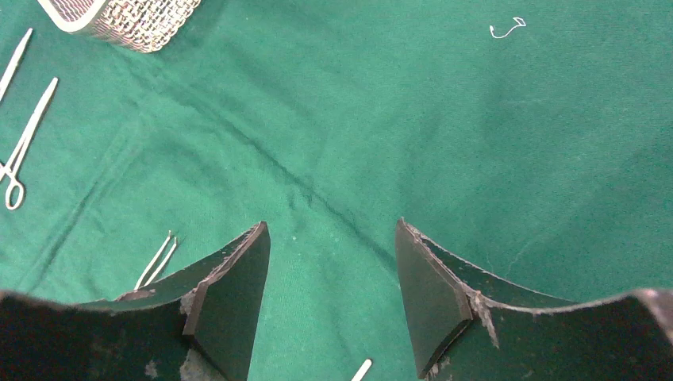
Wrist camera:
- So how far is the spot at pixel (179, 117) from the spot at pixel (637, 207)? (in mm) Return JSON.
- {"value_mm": 317}
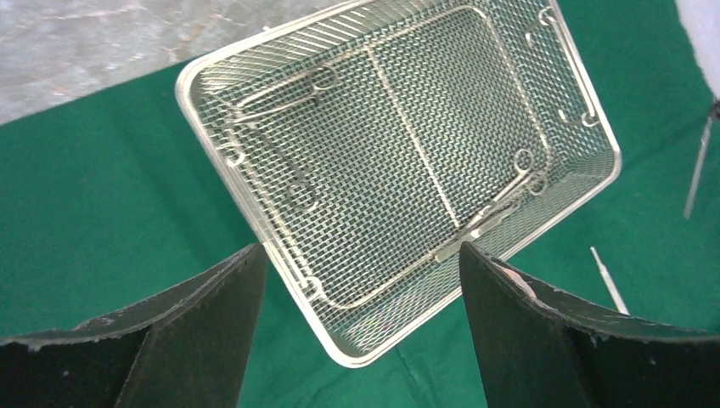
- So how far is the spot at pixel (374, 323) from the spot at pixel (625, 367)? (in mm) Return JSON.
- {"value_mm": 283}
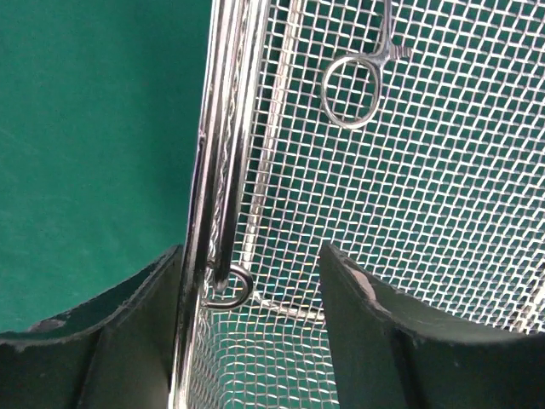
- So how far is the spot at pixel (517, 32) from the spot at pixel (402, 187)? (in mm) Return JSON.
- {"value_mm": 73}
